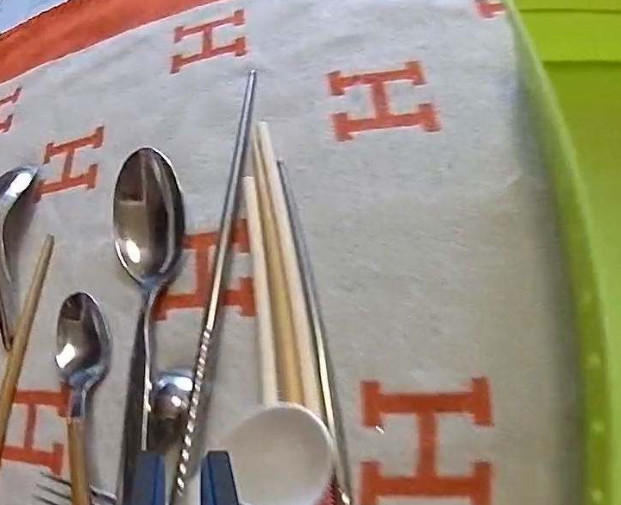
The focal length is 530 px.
Q1. If you stretched a string from pixel (341, 2) straight to pixel (527, 156), how long would it be (inches)? Roughly is fine.
A1. around 5 inches

Q2. How far off is pixel (421, 159) from pixel (266, 173) (inches)? Roughly is fine.
A2. around 3 inches

Q3. Depth reading at pixel (266, 173) (inches)? Roughly is fine.
A3. around 9 inches

Q4. Not the pixel distance, the real one: how far is pixel (111, 317) from pixel (385, 209) (inches)? Roughly is fine.
A4. around 5 inches

